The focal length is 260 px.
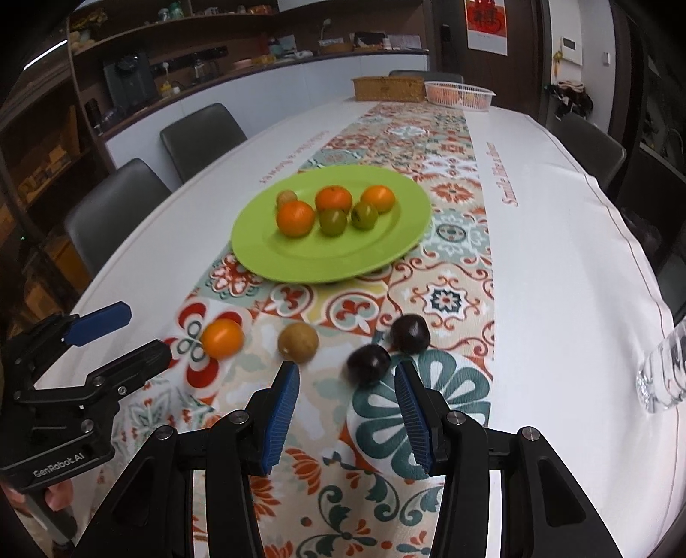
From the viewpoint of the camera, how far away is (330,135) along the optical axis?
20.52 inches

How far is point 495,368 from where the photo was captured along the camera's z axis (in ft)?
0.535

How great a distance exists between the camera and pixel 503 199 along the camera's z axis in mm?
292

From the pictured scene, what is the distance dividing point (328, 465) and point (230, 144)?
122.6 cm

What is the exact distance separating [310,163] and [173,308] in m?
0.326

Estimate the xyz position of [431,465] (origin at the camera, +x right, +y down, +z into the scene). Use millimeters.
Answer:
(25, 51, 64)

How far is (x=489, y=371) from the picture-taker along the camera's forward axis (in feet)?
0.533

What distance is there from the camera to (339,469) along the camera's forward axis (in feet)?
0.448

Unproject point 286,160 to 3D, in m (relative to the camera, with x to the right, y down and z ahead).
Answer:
(-0.115, -0.256, 0.447)

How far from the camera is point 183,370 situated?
0.192 m

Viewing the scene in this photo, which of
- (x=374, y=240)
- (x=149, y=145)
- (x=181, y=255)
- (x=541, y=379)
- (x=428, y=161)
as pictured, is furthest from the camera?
(x=149, y=145)

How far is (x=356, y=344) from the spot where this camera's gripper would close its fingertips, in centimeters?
6.2

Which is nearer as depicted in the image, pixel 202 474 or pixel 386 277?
pixel 202 474

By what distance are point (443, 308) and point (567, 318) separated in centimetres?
12.3

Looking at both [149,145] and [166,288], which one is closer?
[166,288]

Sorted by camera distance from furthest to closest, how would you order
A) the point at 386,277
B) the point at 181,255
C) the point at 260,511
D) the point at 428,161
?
1. the point at 428,161
2. the point at 181,255
3. the point at 386,277
4. the point at 260,511

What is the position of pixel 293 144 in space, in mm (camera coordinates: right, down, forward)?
(-119, -339, 515)

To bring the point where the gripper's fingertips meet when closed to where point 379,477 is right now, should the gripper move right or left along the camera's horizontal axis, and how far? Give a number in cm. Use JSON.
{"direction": "right", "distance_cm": 1.8}

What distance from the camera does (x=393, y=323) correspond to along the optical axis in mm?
180

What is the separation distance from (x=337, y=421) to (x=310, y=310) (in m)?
0.094

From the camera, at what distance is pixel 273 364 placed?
18.9 centimetres

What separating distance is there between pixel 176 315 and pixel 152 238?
0.229 m

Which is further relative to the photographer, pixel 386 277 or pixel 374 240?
pixel 374 240

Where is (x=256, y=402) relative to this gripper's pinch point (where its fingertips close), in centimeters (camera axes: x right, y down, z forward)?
(-3.4, 0.2, -4.3)

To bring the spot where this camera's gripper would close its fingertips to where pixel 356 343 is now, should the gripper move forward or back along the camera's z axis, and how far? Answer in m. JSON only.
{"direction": "forward", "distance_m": 0.063}

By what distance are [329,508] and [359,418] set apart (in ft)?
0.207

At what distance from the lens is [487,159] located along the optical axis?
0.378m
